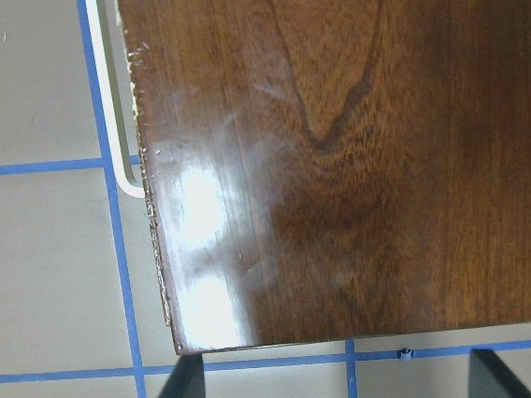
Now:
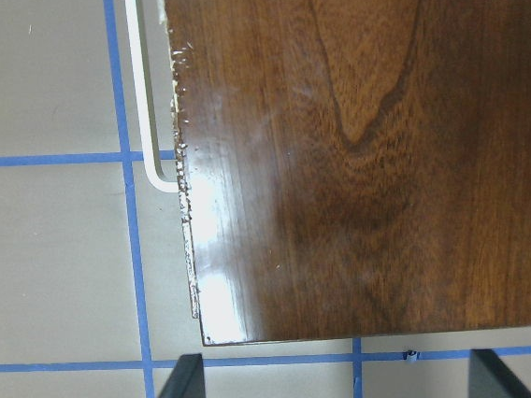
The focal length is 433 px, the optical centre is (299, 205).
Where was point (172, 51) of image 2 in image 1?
[128, 53]
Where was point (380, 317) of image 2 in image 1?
[357, 319]
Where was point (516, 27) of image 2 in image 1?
[485, 13]
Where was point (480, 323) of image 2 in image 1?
[461, 322]
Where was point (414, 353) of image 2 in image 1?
[408, 351]
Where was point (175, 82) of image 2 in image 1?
[133, 84]
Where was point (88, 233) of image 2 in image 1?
[72, 240]
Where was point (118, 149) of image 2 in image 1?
[98, 155]
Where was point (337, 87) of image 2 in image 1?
[301, 83]
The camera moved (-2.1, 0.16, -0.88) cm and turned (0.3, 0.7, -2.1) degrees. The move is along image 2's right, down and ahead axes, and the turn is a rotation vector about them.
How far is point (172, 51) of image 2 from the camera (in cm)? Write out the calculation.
Match in image 1: (128, 53)
Lens distortion: small
Corrected for the turn = (128, 53) rotated by (-0.3, -0.7, 2.1) degrees = (128, 49)
Shift in x = 128 - 172 = -44 px
Pixels from centre = 128 - 299 = -171 px
Depth = (focal length * move right - pixels from centre * move ahead) / shift = (433 * (-2.1) - (-171) * (-0.88)) / (-44) = (-909.3 - 150.48) / (-44) = -1059.78 / (-44) = 24.1 cm
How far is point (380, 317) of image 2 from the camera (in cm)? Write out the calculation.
Match in image 1: (357, 319)
Lens distortion: small
Corrected for the turn = (357, 319) rotated by (-0.3, -0.7, 2.1) degrees = (347, 323)
Shift in x = 347 - 380 = -33 px
Pixels from centre = 347 - 299 = 48 px
Depth = (focal length * move right - pixels from centre * move ahead) / shift = (433 * (-2.1) - 48 * (-0.88)) / (-33) = (-909.3 - (-42.24)) / (-33) = -867.06 / (-33) = 26.3 cm
